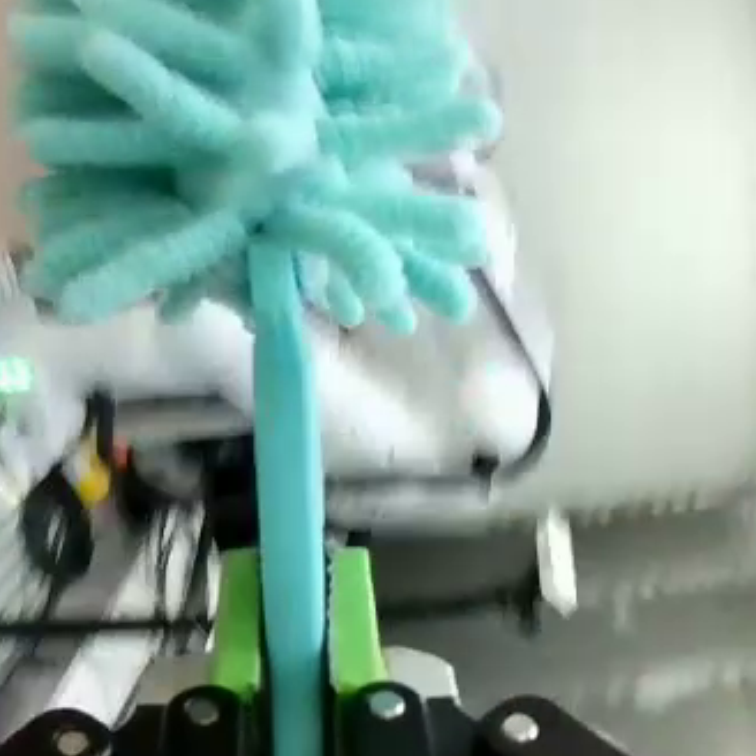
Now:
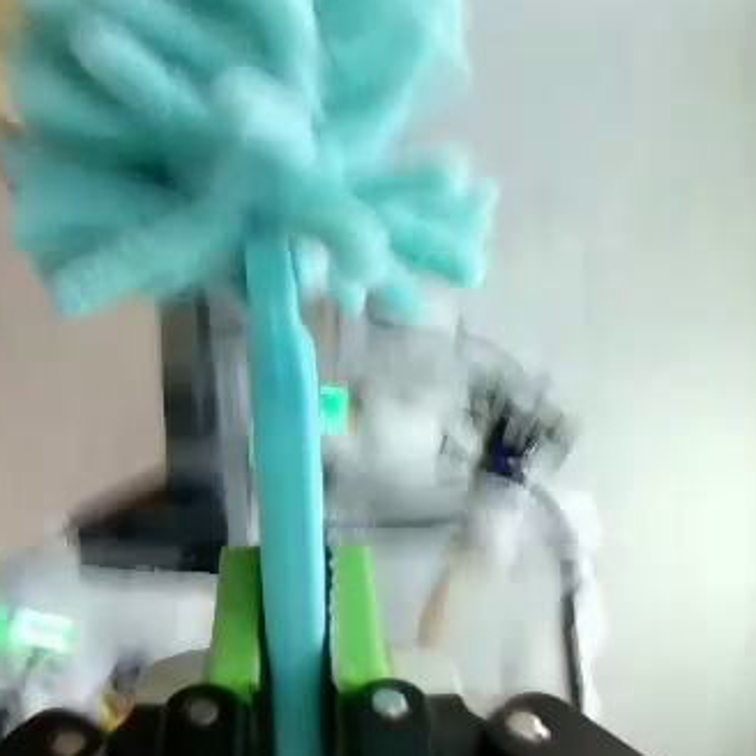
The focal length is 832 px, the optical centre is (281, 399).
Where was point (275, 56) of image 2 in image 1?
moved
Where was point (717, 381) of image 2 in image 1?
[687, 74]
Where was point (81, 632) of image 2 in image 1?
[43, 369]
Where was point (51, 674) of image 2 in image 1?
[22, 423]
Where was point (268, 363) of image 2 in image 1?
moved
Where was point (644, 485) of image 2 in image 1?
[626, 185]
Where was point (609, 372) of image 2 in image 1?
[575, 75]
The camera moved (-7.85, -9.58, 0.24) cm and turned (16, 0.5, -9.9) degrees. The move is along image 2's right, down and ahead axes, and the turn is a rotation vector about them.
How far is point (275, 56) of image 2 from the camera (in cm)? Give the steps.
Same point in image 1: it moved, so can't triangulate
Depth by eye ≈ 12.3 cm
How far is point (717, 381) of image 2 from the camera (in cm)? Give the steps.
Same point in image 1: (687, 74)
Lens distortion: too large to triangulate
Depth by eye ≈ 347.6 cm
